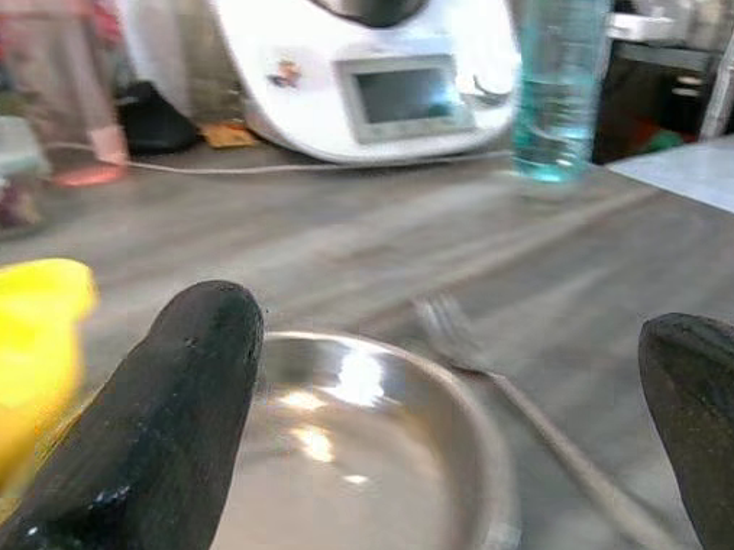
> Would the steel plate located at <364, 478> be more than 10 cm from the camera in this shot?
Yes
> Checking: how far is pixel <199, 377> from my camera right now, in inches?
2.9 in
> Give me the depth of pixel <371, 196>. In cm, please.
50.6 cm
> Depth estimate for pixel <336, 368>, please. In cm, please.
24.3 cm
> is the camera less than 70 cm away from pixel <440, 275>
Yes
